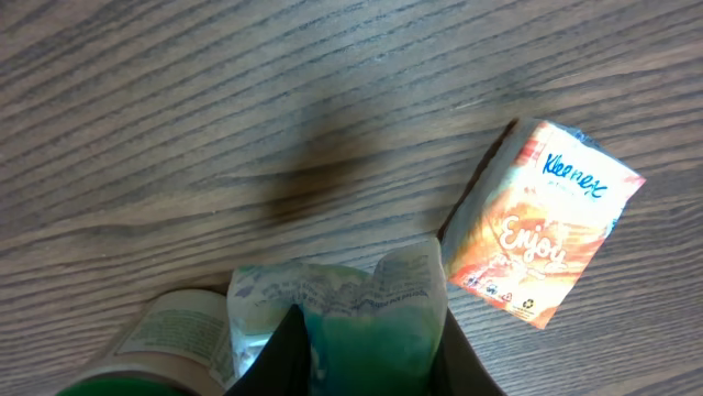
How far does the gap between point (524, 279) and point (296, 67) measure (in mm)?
128

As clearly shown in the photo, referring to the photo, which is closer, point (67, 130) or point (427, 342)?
point (427, 342)

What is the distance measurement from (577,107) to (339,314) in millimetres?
144

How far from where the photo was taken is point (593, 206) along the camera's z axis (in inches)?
5.42

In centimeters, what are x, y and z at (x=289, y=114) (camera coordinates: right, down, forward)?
(-2.7, -3.6, 15.4)

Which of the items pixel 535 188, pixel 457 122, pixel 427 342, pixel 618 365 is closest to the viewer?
pixel 427 342

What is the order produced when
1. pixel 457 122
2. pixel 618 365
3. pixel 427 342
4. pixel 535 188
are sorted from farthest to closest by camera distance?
pixel 618 365 → pixel 457 122 → pixel 535 188 → pixel 427 342

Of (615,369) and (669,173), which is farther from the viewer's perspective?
(615,369)

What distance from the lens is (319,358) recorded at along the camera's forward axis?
7.5cm

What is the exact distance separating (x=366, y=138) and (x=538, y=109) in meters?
0.08

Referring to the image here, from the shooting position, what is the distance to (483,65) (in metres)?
0.15

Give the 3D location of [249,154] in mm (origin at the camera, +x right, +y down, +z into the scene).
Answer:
(-46, -20, 158)

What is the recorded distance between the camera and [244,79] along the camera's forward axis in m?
0.15

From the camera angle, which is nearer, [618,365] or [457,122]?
[457,122]

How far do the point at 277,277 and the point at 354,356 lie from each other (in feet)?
0.10

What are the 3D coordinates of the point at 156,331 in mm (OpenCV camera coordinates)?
(-76, 51, 136)

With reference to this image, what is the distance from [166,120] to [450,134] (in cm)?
12.4

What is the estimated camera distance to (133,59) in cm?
14.8

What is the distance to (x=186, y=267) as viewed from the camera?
0.17 m

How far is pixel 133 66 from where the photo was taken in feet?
0.49

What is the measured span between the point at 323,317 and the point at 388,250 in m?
0.10

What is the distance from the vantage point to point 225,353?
0.14 m

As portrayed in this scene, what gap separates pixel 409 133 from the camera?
157 mm
